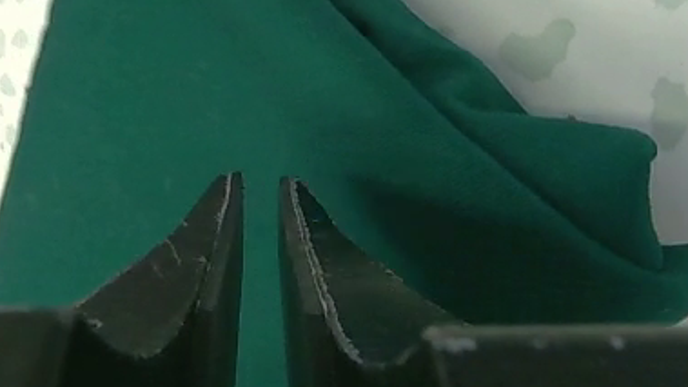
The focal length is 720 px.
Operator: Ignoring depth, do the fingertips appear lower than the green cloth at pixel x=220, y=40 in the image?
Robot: Yes.
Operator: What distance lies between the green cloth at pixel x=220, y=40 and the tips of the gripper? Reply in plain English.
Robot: My estimate: 5.0 centimetres.
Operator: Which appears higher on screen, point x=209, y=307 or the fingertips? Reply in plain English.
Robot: The fingertips are higher in the image.
